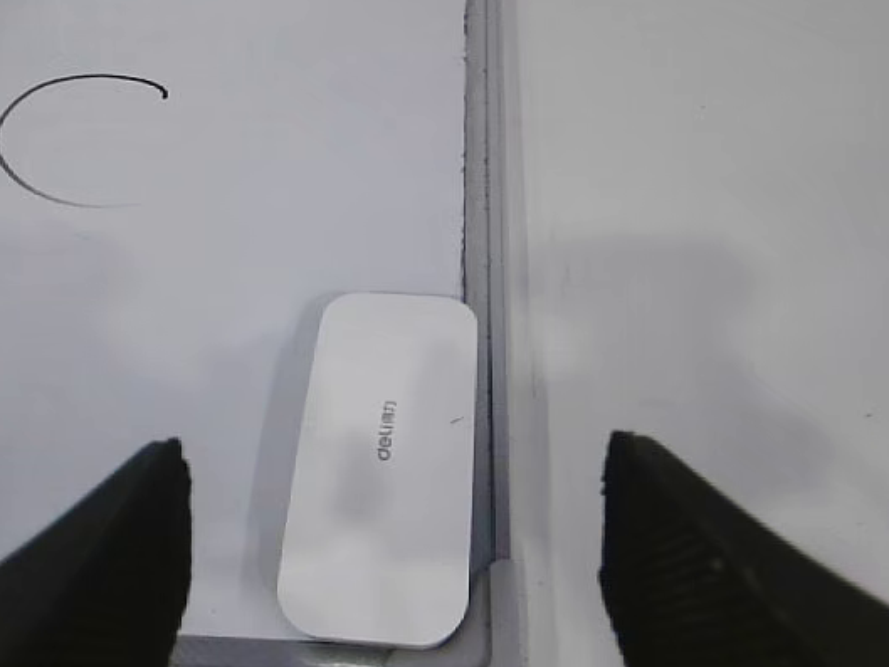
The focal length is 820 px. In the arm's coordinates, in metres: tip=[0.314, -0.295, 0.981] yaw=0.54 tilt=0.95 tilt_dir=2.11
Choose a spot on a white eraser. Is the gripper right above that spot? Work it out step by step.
White eraser: at (382, 466)
Where the gripper would land: (384, 651)
Gap right in the image ≈ -0.001 m
Gap up in the image ≈ 0.057 m
Image right, in the arm's axes = (cos(yaw), sin(yaw)) = (cos(0.54), sin(0.54)) = (0.858, 0.514)
Image up, in the arm's axes = (-sin(yaw), cos(yaw)) = (-0.514, 0.858)
Move = gap right × image right + gap up × image up = -0.001 × (0.858, 0.514) + 0.057 × (-0.514, 0.858) = (-0.030, 0.048) m
Goal = tip + move = (0.314, -0.295) + (-0.030, 0.048) = (0.284, -0.247) m
Length of the move = √((-0.030)² + 0.048²) = 0.057 m
Lined up (within 0.02 m)? 0.057 ≥ 0.02, so no
